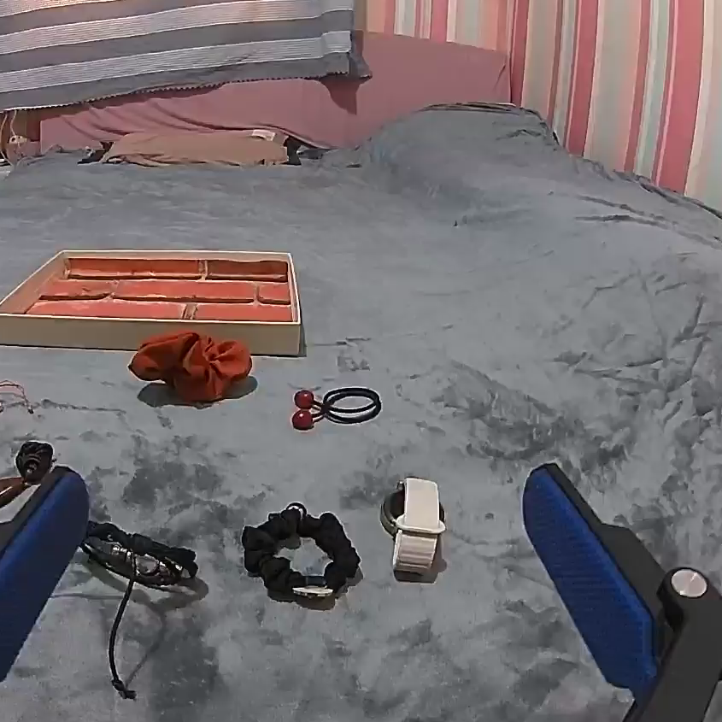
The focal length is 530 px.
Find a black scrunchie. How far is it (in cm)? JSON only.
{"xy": [301, 553], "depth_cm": 29.7}
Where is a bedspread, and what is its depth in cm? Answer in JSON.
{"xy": [557, 336], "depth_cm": 53.9}
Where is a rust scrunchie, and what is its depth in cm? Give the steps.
Location: (190, 363)
Edges: (133, 355), (245, 378)
Apparent span = sqrt((245 - 133)**2 + (378 - 355)**2) = 114 px
Physical span ~ 9.6 cm
Depth = focal length * physical span / apparent span = 530 * 9.6 / 114 = 44.6 cm
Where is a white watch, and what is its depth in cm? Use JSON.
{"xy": [416, 525], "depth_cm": 28.1}
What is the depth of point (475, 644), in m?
0.232
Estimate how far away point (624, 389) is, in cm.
43.9
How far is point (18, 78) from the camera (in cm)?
181.5
